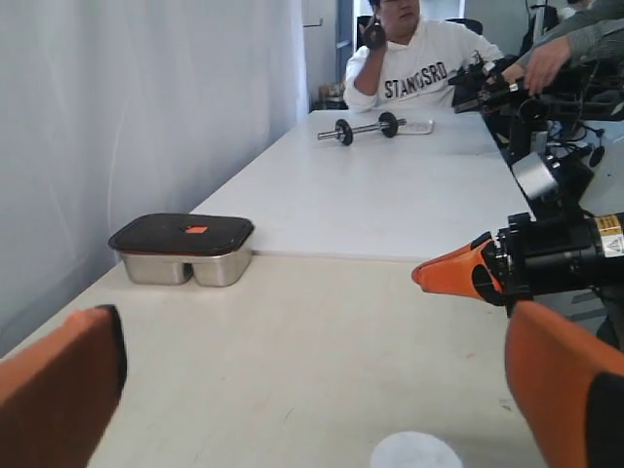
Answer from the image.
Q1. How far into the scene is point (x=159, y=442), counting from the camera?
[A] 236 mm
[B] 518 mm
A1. [B]

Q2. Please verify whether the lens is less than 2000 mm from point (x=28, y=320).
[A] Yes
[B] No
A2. [A]

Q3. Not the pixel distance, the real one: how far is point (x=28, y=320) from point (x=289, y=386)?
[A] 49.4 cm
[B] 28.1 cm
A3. [A]

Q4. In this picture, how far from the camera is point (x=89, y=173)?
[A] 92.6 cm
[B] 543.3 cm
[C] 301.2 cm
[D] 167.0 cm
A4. [A]

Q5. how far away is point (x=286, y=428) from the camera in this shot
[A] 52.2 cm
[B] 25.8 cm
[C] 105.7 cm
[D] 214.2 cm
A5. [A]

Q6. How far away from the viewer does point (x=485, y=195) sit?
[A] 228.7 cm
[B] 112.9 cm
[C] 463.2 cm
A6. [B]

